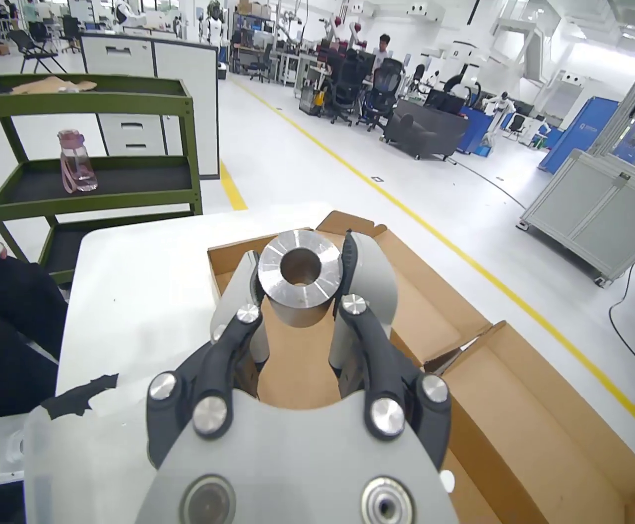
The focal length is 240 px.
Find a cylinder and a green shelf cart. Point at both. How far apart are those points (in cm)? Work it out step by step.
Cylinder: pixel (300, 264), depth ≈ 12.0 cm
Green shelf cart: pixel (126, 184), depth ≈ 93.3 cm
Difference in the image plane ≈ 78.1 cm
Depth difference = 93.3 − 12.0 = 81.3 cm
Total distance = √(difference in the image plane² + depth difference²) = √(78.1² + 81.3²) = 112.7 cm
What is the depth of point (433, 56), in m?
3.213
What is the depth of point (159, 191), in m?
0.865
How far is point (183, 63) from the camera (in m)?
1.374
